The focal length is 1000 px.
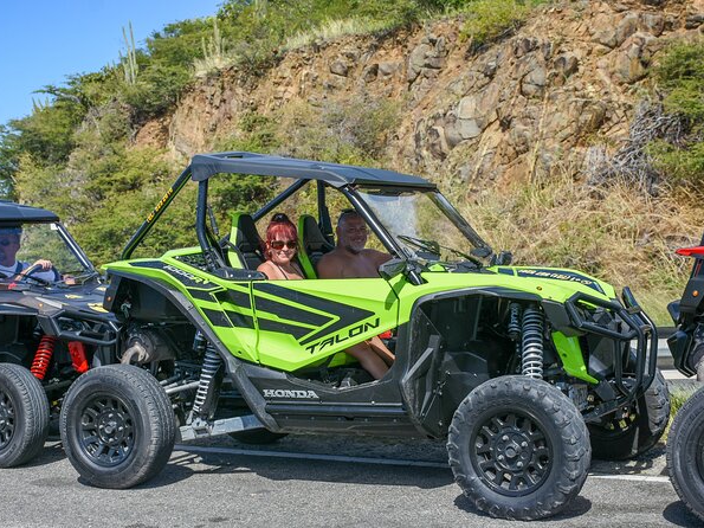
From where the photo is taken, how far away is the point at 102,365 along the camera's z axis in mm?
7590

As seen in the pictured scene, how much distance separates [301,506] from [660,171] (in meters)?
11.5

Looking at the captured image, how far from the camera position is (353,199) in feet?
20.7

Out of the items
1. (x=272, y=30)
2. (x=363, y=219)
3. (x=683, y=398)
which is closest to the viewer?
(x=363, y=219)

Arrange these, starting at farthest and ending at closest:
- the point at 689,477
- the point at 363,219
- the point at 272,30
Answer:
1. the point at 272,30
2. the point at 363,219
3. the point at 689,477

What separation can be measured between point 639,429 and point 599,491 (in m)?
0.73

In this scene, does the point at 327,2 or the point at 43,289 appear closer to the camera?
the point at 43,289

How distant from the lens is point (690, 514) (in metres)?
5.45

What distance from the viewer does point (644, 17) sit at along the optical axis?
57.5ft

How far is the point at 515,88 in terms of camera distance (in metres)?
18.8

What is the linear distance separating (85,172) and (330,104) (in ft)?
29.9

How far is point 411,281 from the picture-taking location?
5.96 metres

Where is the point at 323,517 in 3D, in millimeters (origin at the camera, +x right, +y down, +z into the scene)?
(-162, 1445, 5718)

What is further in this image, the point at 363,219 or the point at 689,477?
the point at 363,219

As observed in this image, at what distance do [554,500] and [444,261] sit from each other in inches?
72.5

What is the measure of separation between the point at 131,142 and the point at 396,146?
12702mm

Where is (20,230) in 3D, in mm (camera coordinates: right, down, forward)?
(-3010, -306, 9100)

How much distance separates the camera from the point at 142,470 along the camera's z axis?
21.2ft

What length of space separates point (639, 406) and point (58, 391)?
4.47 metres

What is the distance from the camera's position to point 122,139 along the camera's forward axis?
32.0 metres

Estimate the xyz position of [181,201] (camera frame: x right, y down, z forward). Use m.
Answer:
(-2.69, -0.98, 15.81)

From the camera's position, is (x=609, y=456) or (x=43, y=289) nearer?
(x=609, y=456)

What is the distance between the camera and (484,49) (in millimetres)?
20507
